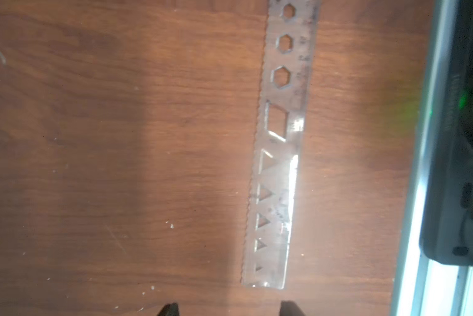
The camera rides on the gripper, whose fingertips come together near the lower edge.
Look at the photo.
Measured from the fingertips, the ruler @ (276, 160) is 9 cm away.
